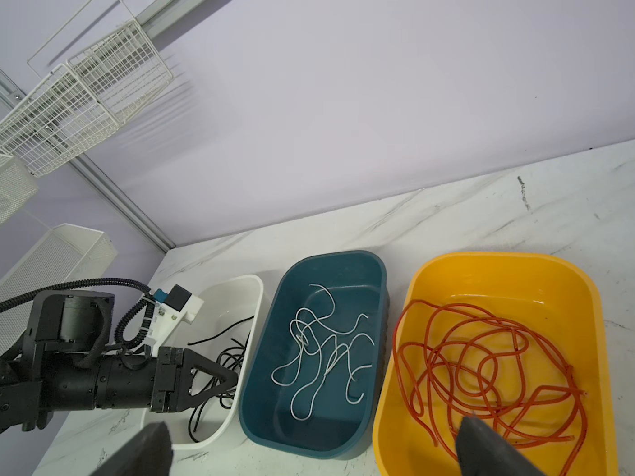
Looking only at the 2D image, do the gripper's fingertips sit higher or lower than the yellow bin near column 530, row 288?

In the 2D image, the gripper's fingertips appear lower than the yellow bin near column 530, row 288.

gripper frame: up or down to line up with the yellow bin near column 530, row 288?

In the gripper's own frame, pointing straight at the yellow bin near column 530, row 288 requires the gripper to move down.

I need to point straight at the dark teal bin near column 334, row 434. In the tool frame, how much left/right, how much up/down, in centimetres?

Move the gripper 3.1 centimetres right and 23.6 centimetres down.

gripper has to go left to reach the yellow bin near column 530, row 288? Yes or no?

no

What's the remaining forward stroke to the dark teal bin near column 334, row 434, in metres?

Estimated 0.166 metres.

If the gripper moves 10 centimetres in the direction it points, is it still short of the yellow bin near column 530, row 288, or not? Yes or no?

yes

